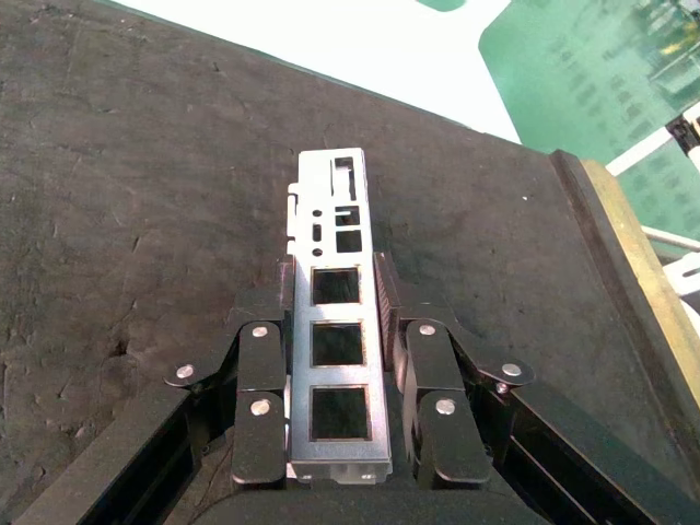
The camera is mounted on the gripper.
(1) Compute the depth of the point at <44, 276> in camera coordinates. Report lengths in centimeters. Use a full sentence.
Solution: The estimated depth of the point at <44, 276> from the camera is 13.7 centimeters.
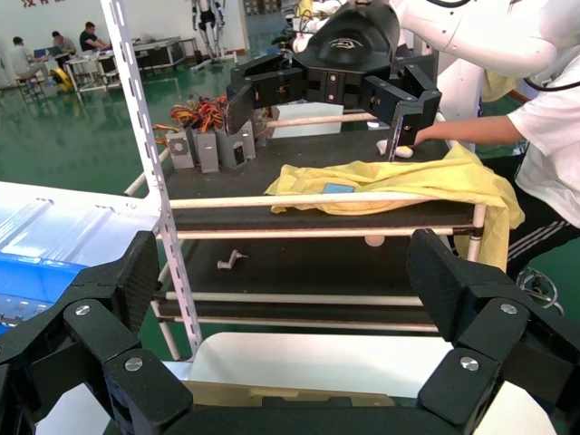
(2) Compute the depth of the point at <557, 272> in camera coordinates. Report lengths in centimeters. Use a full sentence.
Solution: The estimated depth of the point at <557, 272> from the camera is 190.1 centimeters.
